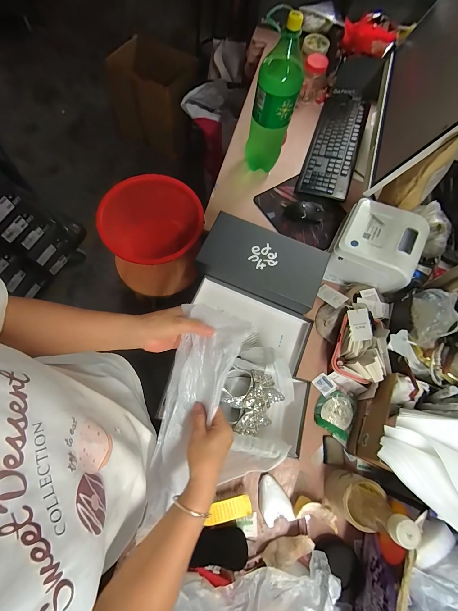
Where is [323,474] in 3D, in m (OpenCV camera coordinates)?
(0.208, 0.380, 0.553)

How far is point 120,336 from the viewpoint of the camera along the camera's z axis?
0.363 meters

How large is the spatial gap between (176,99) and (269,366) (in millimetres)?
1589

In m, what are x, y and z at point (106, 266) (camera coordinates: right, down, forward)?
(-0.665, -0.197, 1.360)

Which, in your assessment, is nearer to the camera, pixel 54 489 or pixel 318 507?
pixel 54 489

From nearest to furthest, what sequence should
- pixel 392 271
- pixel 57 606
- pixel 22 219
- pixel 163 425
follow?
pixel 57 606 → pixel 163 425 → pixel 392 271 → pixel 22 219

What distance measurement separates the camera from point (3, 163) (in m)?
0.898

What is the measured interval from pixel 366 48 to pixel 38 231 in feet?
4.286

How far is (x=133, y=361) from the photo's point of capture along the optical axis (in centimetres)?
51.3

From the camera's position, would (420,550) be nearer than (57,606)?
No

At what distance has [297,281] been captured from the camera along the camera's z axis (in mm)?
627

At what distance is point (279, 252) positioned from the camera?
64.9 centimetres

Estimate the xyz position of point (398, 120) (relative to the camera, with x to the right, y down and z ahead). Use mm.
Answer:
(581, -630, 988)

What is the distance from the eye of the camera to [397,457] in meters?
0.454

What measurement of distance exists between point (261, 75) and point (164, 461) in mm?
868

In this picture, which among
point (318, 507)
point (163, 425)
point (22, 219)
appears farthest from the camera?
point (22, 219)

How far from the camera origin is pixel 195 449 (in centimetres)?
35.0

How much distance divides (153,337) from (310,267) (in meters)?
0.430

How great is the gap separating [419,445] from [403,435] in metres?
0.034

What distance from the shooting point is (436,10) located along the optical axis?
2.716 ft

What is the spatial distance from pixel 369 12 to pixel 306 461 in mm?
1304

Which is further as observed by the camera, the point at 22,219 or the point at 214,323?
the point at 22,219

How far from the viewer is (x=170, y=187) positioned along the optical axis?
32.07 inches
